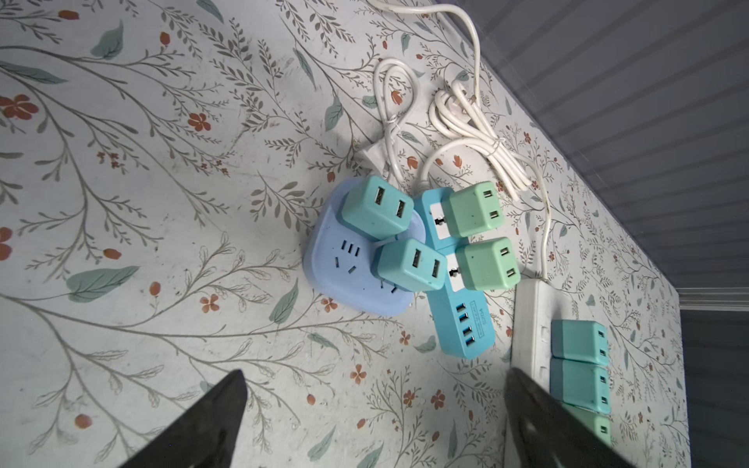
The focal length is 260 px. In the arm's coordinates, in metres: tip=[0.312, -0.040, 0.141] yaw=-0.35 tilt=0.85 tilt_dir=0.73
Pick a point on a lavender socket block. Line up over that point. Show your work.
Lavender socket block: pixel (344, 263)
Where the gripper would land: (292, 344)
Gap right in the picture ~ 0.028 m
Gap up in the picture ~ 0.057 m
Picture right, in the arm's axes = (cos(yaw), sin(yaw)) = (cos(-0.35), sin(-0.35)) = (0.939, -0.343)
Picture up, in the arm's axes = (-sin(yaw), cos(yaw)) = (0.343, 0.939)
Move = gap right * picture right + gap up * picture up = 0.028 * (0.939, -0.343) + 0.057 * (0.343, 0.939) = (0.046, 0.044) m
New position = tip + move = (0.312, -0.040) + (0.046, 0.044) = (0.358, 0.004) m
Distance to move = sqrt(0.046**2 + 0.044**2) = 0.064 m
Lined up to begin with (within 0.02 m)? 0.064 >= 0.02, so no
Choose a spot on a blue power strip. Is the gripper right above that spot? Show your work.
Blue power strip: pixel (460, 319)
Where the gripper would land: (292, 344)
Gap right in the picture ~ 0.154 m
Gap up in the picture ~ 0.015 m
Picture right, in the arm's axes = (cos(yaw), sin(yaw)) = (cos(-0.35), sin(-0.35)) = (0.939, -0.343)
Picture up, in the arm's axes = (-sin(yaw), cos(yaw)) = (0.343, 0.939)
Move = gap right * picture right + gap up * picture up = 0.154 * (0.939, -0.343) + 0.015 * (0.343, 0.939) = (0.150, -0.039) m
New position = tip + move = (0.312, -0.040) + (0.150, -0.039) = (0.462, -0.079) m
Distance to move = sqrt(0.150**2 + (-0.039)**2) = 0.155 m
Lined up (within 0.02 m)? 0.155 >= 0.02, so no
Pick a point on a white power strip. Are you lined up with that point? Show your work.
White power strip: pixel (531, 324)
Where the gripper would land: (292, 344)
Gap right in the picture ~ 0.271 m
Gap up in the picture ~ 0.006 m
Picture right, in the arm's axes = (cos(yaw), sin(yaw)) = (cos(-0.35), sin(-0.35)) = (0.939, -0.343)
Picture up, in the arm's axes = (-sin(yaw), cos(yaw)) = (0.343, 0.939)
Move = gap right * picture right + gap up * picture up = 0.271 * (0.939, -0.343) + 0.006 * (0.343, 0.939) = (0.257, -0.087) m
New position = tip + move = (0.312, -0.040) + (0.257, -0.087) = (0.569, -0.127) m
Distance to move = sqrt(0.257**2 + (-0.087)**2) = 0.271 m
Lined up (within 0.02 m)? 0.271 >= 0.02, so no
